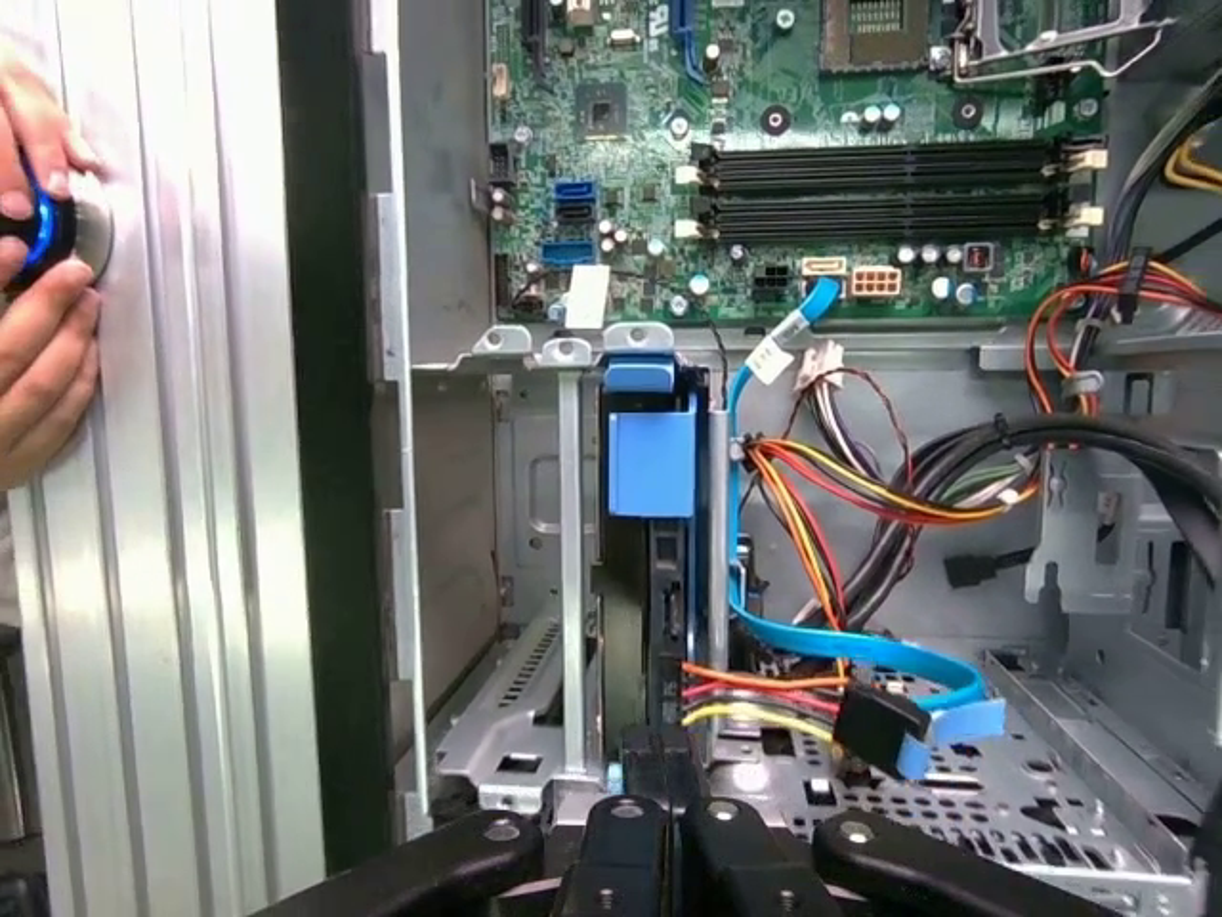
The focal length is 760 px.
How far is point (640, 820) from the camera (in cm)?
10.8
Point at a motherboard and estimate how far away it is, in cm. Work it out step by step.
Position in the image: (732, 153)
Edge pixels: (491, 163), (1104, 163)
Size in the image = 1104 − 491 = 613 px
Real size ≈ 23.9 cm
Distance from the camera = focal length × real size ÷ size in the image = 760 × 23.9 ÷ 613 = 29.6 cm
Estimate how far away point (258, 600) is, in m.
0.388
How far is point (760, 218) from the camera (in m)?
0.309
